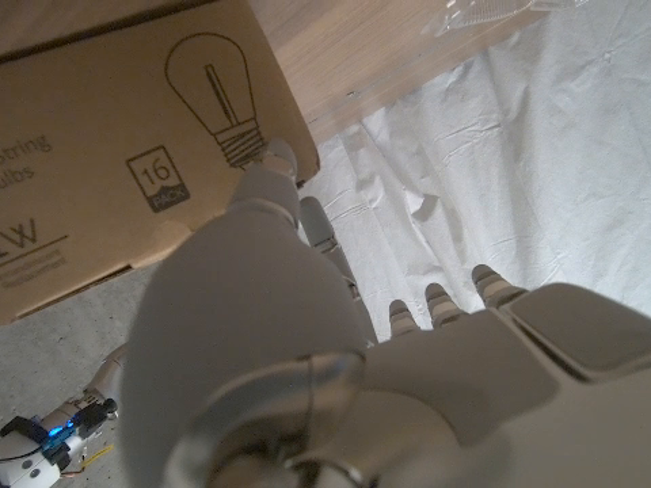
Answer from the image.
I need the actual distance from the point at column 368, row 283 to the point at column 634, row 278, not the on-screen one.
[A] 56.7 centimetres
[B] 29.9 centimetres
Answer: [A]
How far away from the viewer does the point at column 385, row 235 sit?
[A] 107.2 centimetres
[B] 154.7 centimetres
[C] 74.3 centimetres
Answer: [C]
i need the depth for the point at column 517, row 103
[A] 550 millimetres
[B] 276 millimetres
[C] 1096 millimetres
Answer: [A]
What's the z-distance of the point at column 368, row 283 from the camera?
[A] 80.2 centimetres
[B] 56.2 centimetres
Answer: [A]
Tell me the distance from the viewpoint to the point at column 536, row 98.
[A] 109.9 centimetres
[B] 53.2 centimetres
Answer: [B]
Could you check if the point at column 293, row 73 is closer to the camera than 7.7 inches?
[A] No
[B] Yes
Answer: [A]
